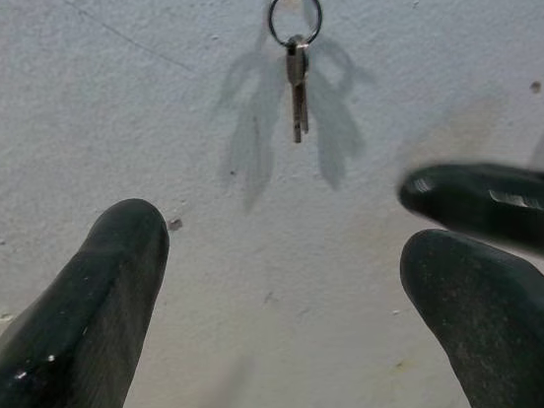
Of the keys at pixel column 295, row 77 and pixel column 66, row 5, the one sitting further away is the keys at pixel column 295, row 77.
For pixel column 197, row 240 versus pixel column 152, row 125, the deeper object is pixel column 197, row 240.
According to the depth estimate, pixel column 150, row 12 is 0.17 meters from the camera.
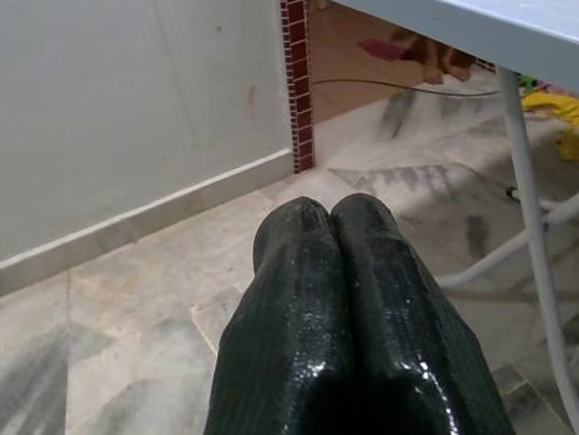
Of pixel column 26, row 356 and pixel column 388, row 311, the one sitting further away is pixel column 26, row 356.
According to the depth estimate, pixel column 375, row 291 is 0.07 meters from the camera.
